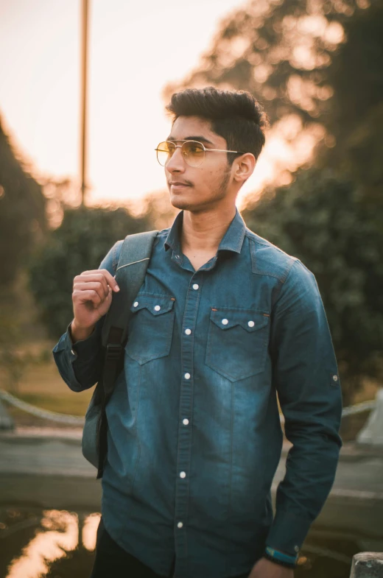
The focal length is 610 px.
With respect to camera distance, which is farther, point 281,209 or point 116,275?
point 281,209

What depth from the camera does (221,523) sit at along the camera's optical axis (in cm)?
195

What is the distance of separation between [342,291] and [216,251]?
228 inches

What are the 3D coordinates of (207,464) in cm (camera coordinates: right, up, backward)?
(5, -57, -197)

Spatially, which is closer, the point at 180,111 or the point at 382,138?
the point at 180,111

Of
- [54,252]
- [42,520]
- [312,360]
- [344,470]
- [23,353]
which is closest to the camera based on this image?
[312,360]

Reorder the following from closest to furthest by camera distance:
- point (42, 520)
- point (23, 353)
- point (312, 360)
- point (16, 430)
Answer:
point (312, 360) → point (42, 520) → point (16, 430) → point (23, 353)

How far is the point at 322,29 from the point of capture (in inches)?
852

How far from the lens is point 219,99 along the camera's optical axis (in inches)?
84.4

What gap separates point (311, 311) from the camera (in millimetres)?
2031

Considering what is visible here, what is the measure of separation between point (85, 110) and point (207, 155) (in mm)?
9502

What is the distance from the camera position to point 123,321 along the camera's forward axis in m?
2.12

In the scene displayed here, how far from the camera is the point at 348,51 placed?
16609 mm

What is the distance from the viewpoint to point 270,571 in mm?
1896

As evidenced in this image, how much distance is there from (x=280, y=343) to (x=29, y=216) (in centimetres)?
3414

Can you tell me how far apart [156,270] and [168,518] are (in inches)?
33.2

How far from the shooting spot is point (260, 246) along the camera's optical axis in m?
2.20

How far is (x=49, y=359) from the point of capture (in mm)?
9164

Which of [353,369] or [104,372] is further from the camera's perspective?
[353,369]

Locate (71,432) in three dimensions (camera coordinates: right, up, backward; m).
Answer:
(-1.38, -1.65, -7.03)

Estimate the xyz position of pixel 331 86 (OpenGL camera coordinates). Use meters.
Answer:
(4.06, 5.90, -17.78)

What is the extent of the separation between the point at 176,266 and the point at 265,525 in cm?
93

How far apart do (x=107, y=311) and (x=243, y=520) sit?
824 millimetres
